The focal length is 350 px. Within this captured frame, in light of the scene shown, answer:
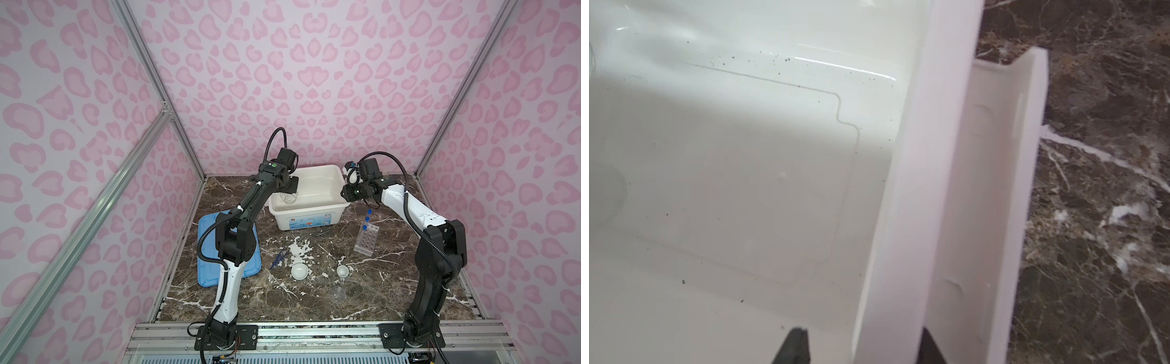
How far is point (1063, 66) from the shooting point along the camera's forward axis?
0.261 meters

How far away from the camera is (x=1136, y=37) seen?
26.0 cm

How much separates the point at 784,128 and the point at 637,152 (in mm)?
125

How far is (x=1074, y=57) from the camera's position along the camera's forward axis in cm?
26.1

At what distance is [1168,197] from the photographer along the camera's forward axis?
9.70 inches

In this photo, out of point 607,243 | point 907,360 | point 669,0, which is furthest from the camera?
point 607,243

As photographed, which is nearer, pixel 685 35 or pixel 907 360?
pixel 907 360

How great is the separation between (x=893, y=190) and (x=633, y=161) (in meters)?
0.280

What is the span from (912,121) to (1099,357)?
22.9cm

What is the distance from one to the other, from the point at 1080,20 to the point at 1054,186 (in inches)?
4.69

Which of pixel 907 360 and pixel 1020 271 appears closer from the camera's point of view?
pixel 907 360

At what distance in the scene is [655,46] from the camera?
279 mm

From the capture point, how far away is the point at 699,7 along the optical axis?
24.2 centimetres

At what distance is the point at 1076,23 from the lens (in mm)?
264

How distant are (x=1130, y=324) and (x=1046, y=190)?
0.088m

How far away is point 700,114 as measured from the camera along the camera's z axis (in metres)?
0.275

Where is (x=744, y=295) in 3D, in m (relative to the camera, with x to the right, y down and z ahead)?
(-0.097, 0.075, 0.255)

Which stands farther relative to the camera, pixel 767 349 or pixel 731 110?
pixel 731 110

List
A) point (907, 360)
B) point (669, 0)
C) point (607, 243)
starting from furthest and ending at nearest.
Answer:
point (607, 243) → point (669, 0) → point (907, 360)

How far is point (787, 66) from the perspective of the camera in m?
0.274

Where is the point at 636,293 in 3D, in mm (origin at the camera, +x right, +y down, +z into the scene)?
(-180, 76, 257)

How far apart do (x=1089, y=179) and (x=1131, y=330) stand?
3.53 inches

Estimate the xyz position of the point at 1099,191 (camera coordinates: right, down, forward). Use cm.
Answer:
(14.7, 0.5, 25.0)
